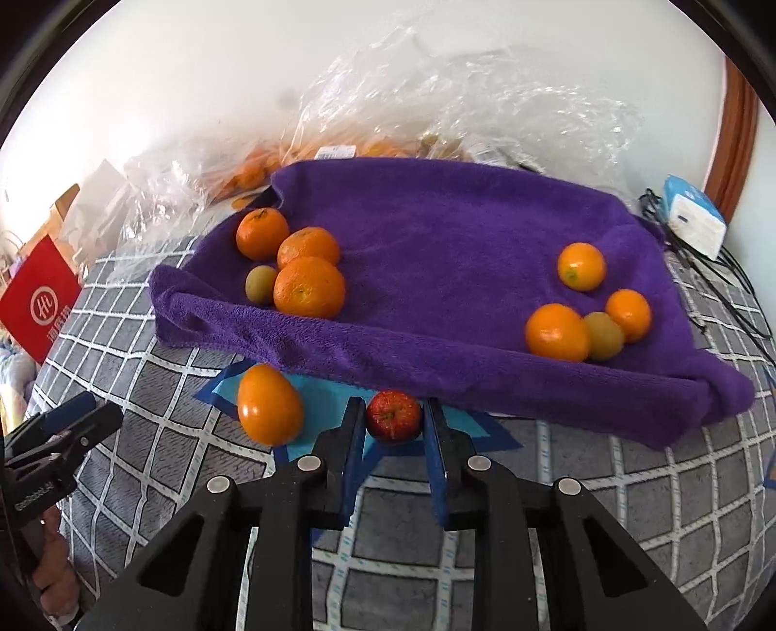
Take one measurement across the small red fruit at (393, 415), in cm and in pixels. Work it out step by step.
True size ≈ 2.0 cm
Opposite edges: (393, 390), (393, 441)
Apparent size = 441 - 390 = 51 px
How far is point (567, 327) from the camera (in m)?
0.13
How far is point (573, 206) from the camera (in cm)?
21.8
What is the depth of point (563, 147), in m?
0.27
